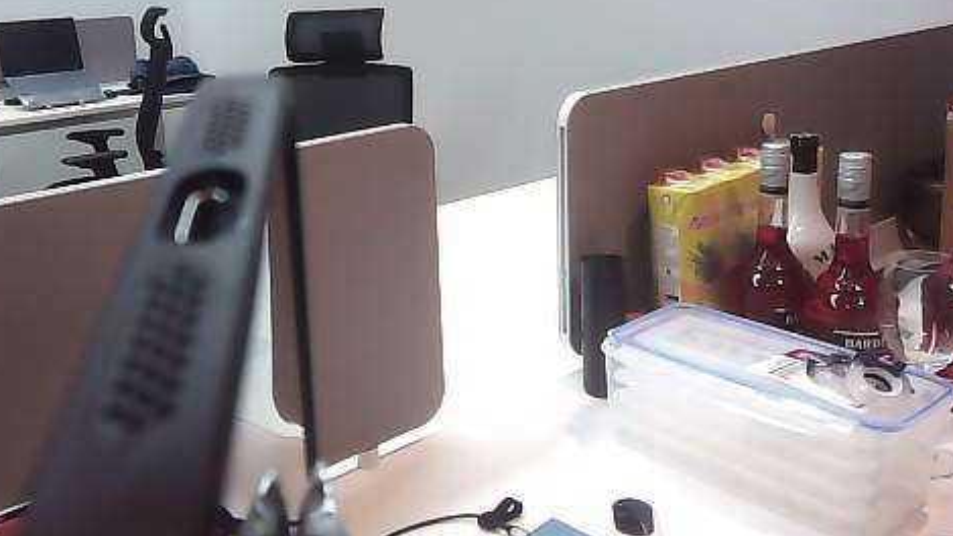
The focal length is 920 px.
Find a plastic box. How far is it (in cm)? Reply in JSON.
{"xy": [823, 443], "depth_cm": 77.5}
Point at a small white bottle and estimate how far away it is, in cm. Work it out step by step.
Position in the image: (809, 234)
Opposite edges: (810, 132), (810, 273)
Size in pixels = 273 − 132 = 141 px
Real size ≈ 16.1 cm
Distance = focal length × real size / size in pixels = 920 × 16.1 / 141 = 105.0 cm
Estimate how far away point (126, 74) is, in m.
4.539
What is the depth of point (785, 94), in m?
1.296
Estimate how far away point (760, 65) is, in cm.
125.1
